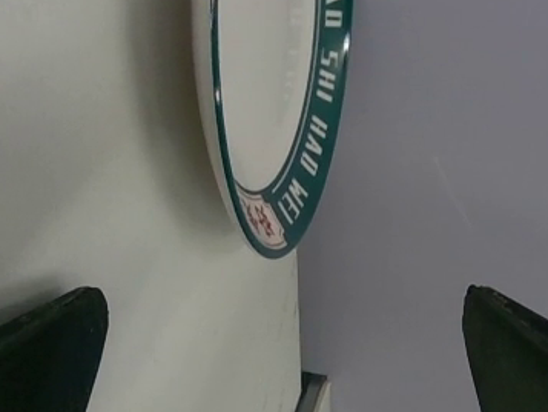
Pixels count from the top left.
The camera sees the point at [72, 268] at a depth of 14.2cm.
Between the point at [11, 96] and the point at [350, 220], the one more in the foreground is the point at [11, 96].
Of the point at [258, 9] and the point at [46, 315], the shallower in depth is the point at [46, 315].
